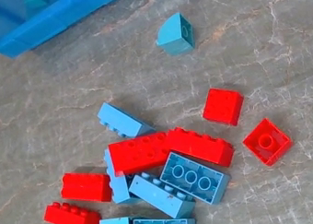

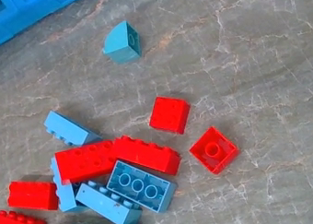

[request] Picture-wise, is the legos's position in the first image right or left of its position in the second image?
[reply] right
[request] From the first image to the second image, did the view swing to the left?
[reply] no
